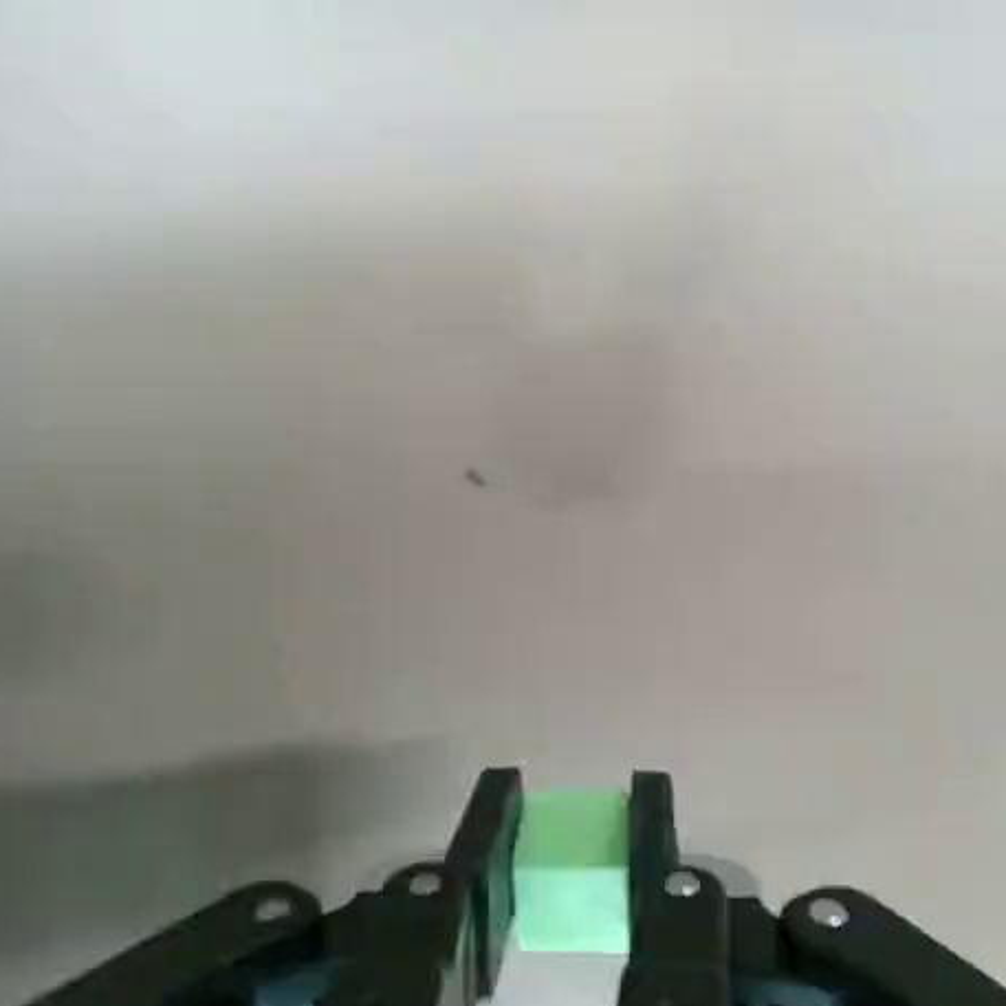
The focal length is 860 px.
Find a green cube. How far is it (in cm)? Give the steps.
Location: (569, 859)
Opposite edges: (572, 791), (572, 952)
Apparent span = 952 − 791 = 161 px
True span ≈ 2.6 cm
Depth = focal length × true span / apparent span = 860 × 2.6 / 161 = 13.9 cm
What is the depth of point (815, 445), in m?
0.202
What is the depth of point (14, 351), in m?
0.161
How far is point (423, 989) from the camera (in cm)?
8.4
